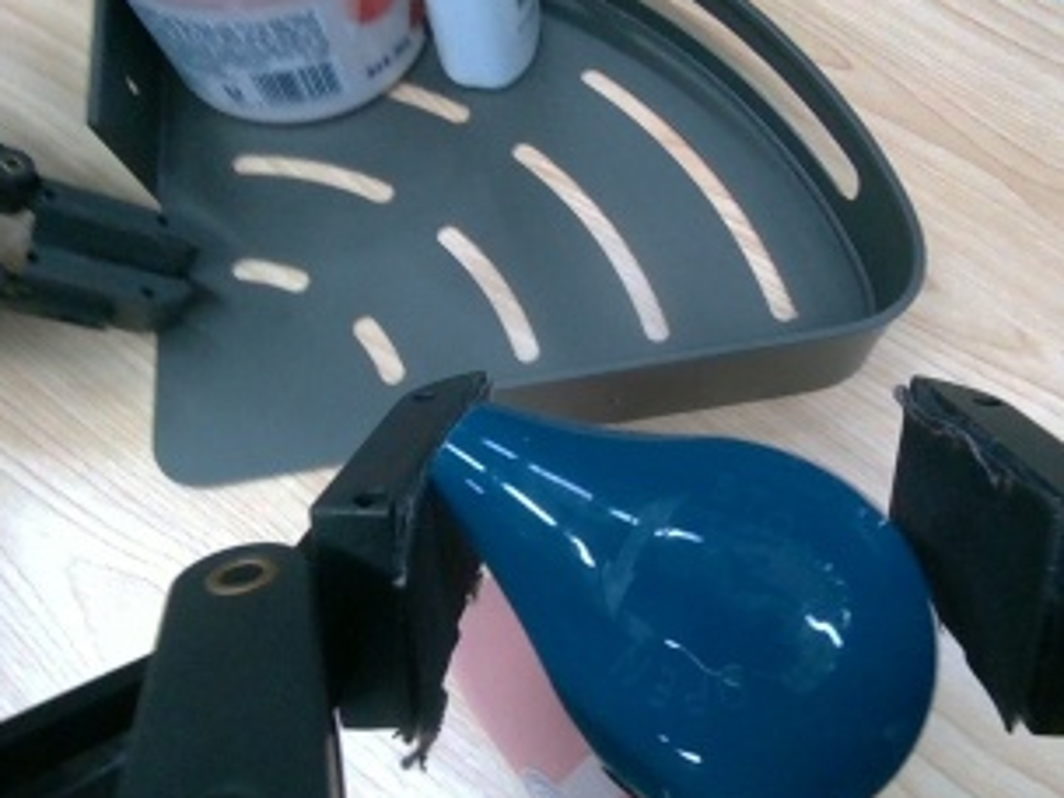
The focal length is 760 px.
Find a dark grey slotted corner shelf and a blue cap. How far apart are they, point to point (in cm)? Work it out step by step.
Dark grey slotted corner shelf: pixel (649, 330), depth ≈ 23.6 cm
Blue cap: pixel (481, 26), depth ≈ 24.3 cm
Difference in the image plane ≈ 11.2 cm
Depth difference = 24.3 - 23.6 = 0.7 cm
Straight-line distance = sqrt(difference in the image plane^2 + depth difference^2) = sqrt(11.2^2 + 0.7^2) = 11.2 cm
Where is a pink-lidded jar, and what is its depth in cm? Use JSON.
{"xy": [264, 36], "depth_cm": 22.2}
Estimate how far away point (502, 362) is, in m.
0.231
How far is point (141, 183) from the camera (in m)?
0.253
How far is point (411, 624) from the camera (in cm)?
7.5
